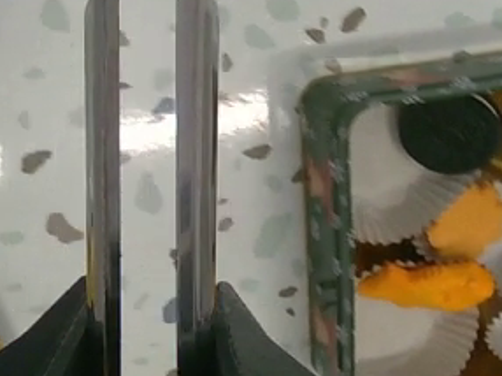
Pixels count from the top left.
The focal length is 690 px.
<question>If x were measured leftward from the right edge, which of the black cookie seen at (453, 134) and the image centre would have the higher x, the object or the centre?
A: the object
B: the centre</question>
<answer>B: the centre</answer>
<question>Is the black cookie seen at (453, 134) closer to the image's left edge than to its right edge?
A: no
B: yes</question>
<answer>A: no</answer>
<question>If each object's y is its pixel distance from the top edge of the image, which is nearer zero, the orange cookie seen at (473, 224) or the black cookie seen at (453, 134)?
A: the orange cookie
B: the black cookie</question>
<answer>B: the black cookie</answer>
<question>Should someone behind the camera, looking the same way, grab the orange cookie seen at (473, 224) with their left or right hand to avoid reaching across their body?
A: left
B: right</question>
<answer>B: right</answer>
